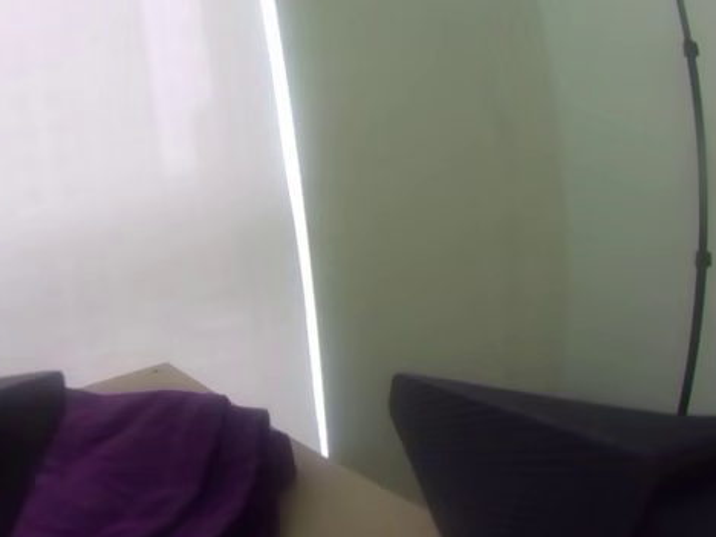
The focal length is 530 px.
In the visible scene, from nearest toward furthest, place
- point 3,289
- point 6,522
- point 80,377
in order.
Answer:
point 6,522, point 3,289, point 80,377

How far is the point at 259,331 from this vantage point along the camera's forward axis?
2.667ft

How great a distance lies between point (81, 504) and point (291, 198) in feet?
2.099

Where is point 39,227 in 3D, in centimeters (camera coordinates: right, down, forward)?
(-39.0, -5.1, 56.2)

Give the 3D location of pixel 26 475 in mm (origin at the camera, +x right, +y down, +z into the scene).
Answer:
(-57, 38, 75)

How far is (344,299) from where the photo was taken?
0.880 m

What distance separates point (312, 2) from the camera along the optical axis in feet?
2.557

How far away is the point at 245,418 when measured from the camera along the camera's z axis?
0.308 metres

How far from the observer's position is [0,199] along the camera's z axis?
1.716ft

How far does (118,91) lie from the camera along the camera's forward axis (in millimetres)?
611

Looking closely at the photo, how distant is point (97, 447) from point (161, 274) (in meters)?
0.422

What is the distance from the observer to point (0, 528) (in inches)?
2.53

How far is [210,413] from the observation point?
0.304m

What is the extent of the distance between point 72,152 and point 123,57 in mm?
148

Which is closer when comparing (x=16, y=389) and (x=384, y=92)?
(x=16, y=389)

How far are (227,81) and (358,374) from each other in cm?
52.3

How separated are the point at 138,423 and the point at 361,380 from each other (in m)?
0.602

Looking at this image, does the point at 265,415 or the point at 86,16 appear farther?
the point at 86,16

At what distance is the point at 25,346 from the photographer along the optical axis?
563mm

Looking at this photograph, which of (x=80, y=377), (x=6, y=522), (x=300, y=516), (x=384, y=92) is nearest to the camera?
(x=6, y=522)

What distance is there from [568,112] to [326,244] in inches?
17.57

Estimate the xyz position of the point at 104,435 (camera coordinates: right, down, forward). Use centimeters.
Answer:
(-16.3, 11.4, 30.7)

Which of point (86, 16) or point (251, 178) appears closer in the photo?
point (86, 16)
